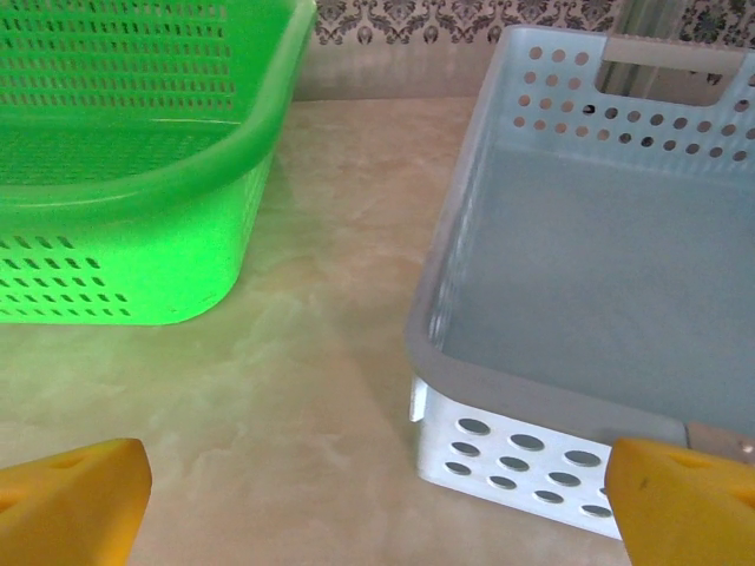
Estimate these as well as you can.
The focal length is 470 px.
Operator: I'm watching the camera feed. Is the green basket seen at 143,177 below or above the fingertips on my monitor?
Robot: Above
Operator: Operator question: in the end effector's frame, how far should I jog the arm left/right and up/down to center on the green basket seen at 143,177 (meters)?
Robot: Left 0.068 m, up 0.043 m
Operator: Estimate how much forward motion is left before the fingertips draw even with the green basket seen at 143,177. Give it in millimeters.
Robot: Roughly 66 mm
